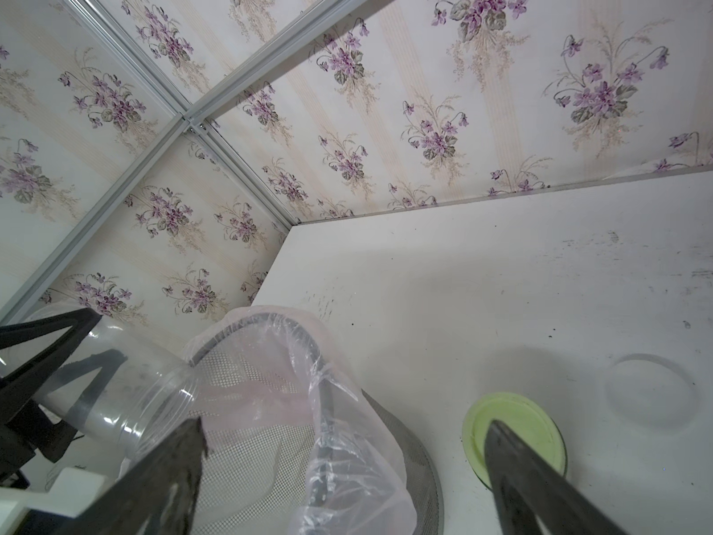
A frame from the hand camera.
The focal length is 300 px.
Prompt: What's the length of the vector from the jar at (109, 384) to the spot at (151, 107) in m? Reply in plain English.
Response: That's roughly 0.677 m.

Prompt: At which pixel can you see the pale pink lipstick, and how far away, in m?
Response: I'd need a view that shows the pale pink lipstick, and this one doesn't.

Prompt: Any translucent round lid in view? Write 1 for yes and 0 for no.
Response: 1

